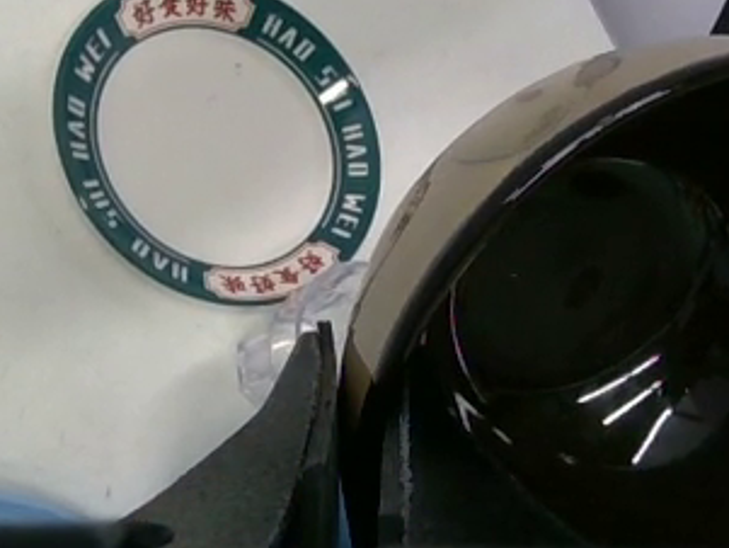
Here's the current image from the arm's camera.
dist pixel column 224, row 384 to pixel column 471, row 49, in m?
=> about 0.322 m
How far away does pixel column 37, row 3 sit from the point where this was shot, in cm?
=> about 52.6 cm
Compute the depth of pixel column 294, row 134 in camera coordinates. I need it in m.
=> about 0.588 m
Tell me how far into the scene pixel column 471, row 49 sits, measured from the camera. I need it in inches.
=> about 27.5 in
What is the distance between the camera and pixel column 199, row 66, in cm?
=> about 56.5 cm
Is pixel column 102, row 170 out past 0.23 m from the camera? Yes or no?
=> yes
